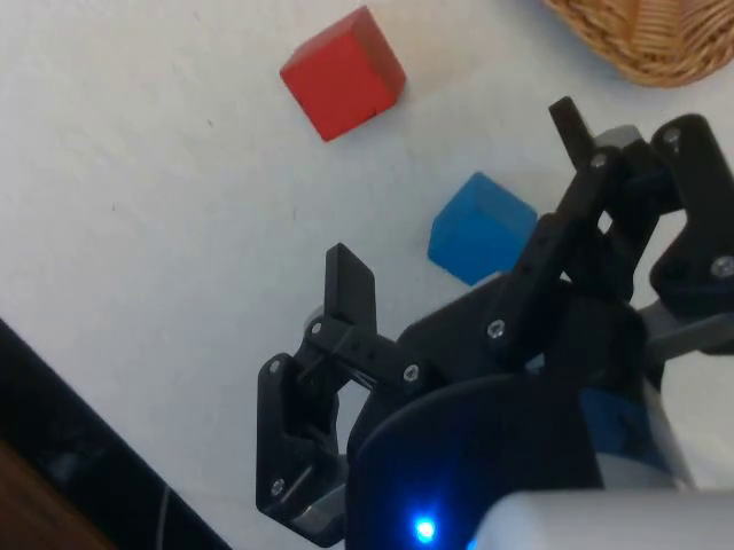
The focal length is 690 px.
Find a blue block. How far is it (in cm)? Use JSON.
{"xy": [483, 229], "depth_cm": 42.4}
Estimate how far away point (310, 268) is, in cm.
52.6
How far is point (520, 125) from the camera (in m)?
0.43
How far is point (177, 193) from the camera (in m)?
0.51
